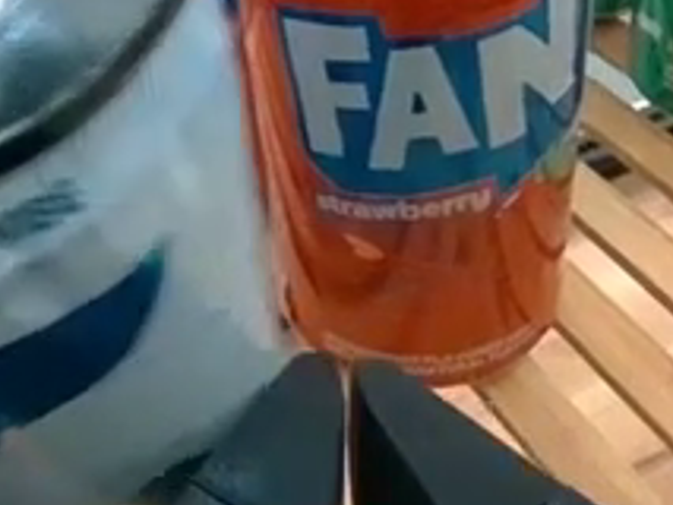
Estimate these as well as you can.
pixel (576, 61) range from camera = 18.6cm
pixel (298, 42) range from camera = 17.1cm
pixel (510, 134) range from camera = 18.2cm
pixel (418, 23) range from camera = 16.3cm
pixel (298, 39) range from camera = 17.1cm
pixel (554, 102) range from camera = 18.5cm
